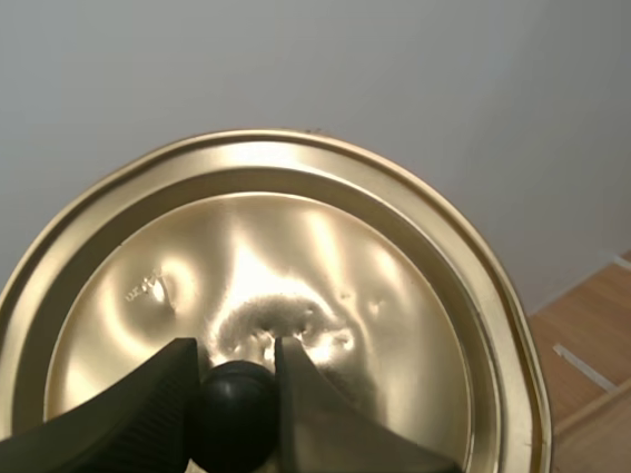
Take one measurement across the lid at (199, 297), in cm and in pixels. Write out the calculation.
True size ~ 15.3 cm
Edges: (13, 275), (530, 338)
Apparent size = sqrt((530 - 13)**2 + (338 - 275)**2) = 521 px
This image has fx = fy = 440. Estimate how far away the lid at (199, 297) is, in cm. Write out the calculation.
Depth = focal length * true size / apparent size = 440 * 15.3 / 521 = 12.9 cm
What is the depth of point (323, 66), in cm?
36.4
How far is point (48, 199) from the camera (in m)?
0.347
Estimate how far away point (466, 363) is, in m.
0.127
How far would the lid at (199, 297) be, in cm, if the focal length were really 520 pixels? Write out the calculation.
Depth = focal length * true size / apparent size = 520 * 15.3 / 521 = 15.3 cm
